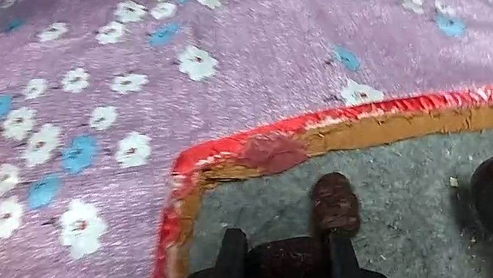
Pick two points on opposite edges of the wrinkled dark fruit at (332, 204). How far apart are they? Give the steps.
Physical span ≈ 1.7 cm
Endpoints: (312, 205), (358, 204)
Span in pixels = sqrt((358 - 312)^2 + (205 - 204)^2) = 46 px
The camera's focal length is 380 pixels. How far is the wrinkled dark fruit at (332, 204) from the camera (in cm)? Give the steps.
Depth = focal length * physical span / span in pixels = 380 * 1.7 / 46 = 14.0 cm
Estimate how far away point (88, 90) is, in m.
0.20
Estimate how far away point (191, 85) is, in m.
0.20
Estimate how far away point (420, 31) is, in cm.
23.5
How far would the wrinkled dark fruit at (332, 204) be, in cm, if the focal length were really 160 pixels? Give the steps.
Depth = focal length * physical span / span in pixels = 160 * 1.7 / 46 = 5.9 cm
